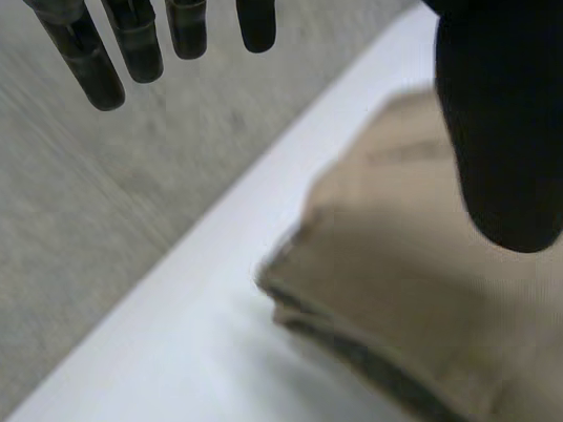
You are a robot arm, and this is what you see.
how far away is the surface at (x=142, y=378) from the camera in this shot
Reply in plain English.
Estimated at 0.376 metres.

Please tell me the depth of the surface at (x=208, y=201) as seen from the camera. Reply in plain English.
I'd say 0.630 metres.

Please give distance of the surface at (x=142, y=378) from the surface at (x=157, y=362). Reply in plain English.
The distance is about 0.018 metres.

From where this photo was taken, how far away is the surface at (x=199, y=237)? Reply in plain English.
That's 0.565 metres.

